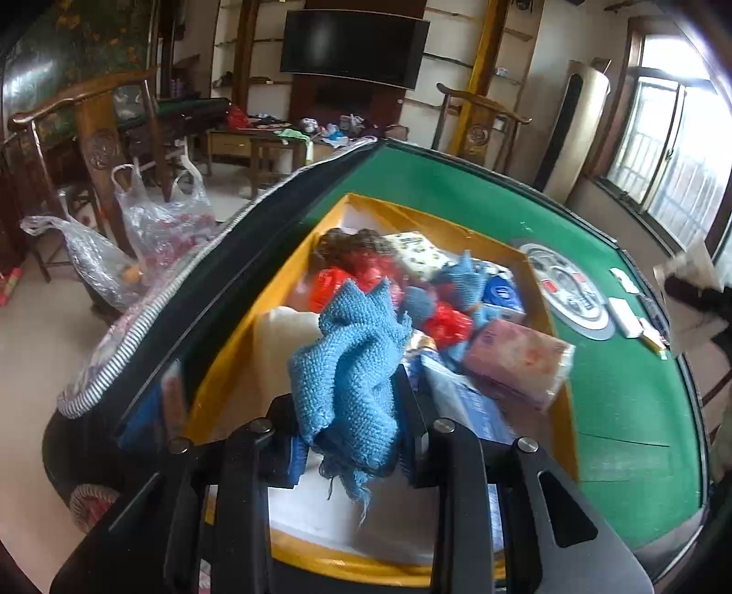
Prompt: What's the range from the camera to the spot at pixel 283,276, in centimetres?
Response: It's roughly 19.3 centimetres from the lens.

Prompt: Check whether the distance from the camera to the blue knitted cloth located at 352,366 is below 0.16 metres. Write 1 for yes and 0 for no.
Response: 1

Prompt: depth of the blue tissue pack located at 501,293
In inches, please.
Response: Maybe 9.5 inches.

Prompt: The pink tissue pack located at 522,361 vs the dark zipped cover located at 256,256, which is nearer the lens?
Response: The pink tissue pack is closer to the camera.

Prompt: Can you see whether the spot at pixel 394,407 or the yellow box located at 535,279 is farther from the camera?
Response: It would be the yellow box located at 535,279.

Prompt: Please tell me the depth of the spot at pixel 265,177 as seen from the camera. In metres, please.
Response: I'd say 1.819 metres.

